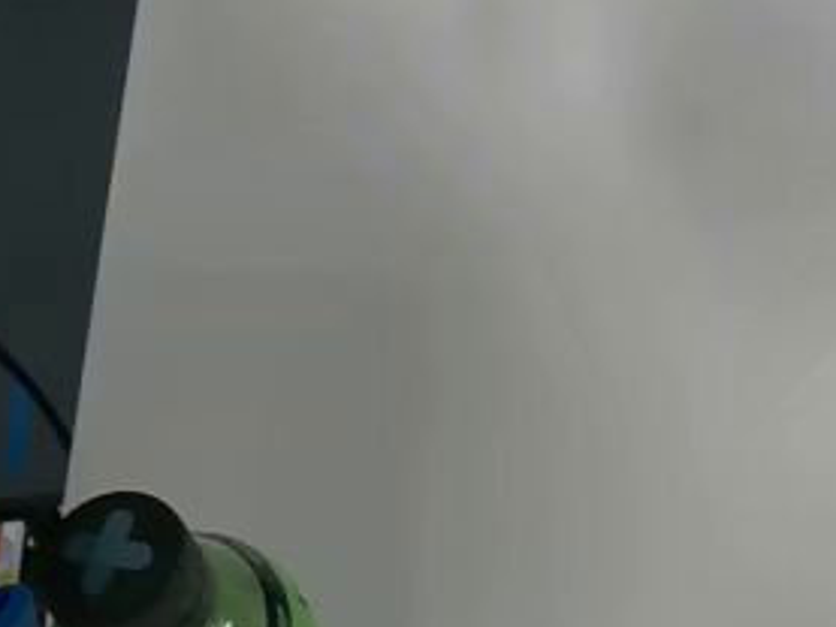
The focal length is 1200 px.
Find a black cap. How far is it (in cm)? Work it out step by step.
Location: (122, 580)
Edge pixels: (59, 624), (191, 540)
Span in pixels = √((191 − 59)² + (624 − 540)²) = 156 px
Actual span ≈ 2.9 cm
Distance = focal length × actual span / span in pixels = 1200 × 2.9 / 156 = 22.3 cm
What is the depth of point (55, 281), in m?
1.508
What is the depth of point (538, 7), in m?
0.659
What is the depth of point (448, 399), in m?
0.497
